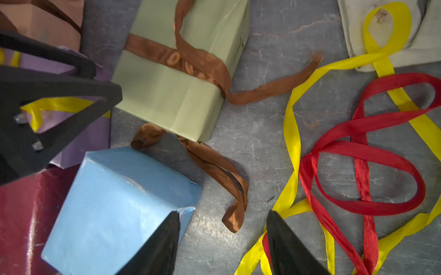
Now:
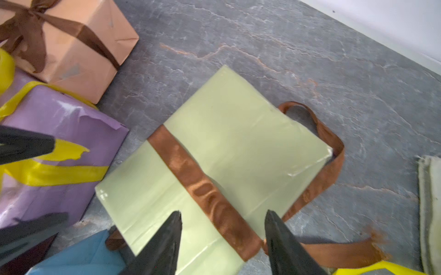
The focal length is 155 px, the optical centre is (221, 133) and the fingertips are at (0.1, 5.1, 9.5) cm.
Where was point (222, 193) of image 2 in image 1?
[184, 52]
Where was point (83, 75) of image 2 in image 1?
[54, 38]
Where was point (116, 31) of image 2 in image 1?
out of view
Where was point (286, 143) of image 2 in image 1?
out of view
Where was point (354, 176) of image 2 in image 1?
[291, 23]
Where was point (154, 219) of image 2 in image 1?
[155, 93]
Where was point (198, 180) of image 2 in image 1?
[170, 55]
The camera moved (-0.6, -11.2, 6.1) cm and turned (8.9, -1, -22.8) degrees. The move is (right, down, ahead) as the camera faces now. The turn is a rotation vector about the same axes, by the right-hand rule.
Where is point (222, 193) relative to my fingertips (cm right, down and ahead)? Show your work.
Match in image 1: (184, 52)
Lens distortion: small, but non-square pixels can throw off triangulation
Depth by eye: about 13.3 cm
Right of the camera: about 0.1 cm
Down from the camera: about 4.8 cm
From the fingertips = (right, down, depth) - fingertips = (0.1, 4.8, 13.3) - (0.1, 5.1, 9.5) = (0.0, -0.3, 3.8) cm
Is that point where the fingertips would close? no
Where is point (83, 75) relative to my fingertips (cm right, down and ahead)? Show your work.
Match in image 1: (54, 38)
Lens distortion: small
With the camera's turn undone = (54, 38) rotated by (-8.9, 1, 22.8) degrees = (115, 21)
Shift in y = 21 - 75 = -54 px
Pixels from centre = 21 - 133 = -112 px
Depth = (focal length * move down - pixels from centre * move ahead) / shift = (155 * (-11.2) - (-112) * 6.1) / (-54) = (-1736 - (-683.2)) / (-54) = -1052.8 / (-54) = 19.5 cm
Right of the camera: about -17.5 cm
Down from the camera: about -6.9 cm
From the fingertips = (right, down, depth) - fingertips = (-17.5, -6.9, 19.5) - (0.1, 5.1, 9.5) = (-17.6, -12.0, 10.0) cm
Is that point where the fingertips would close? no
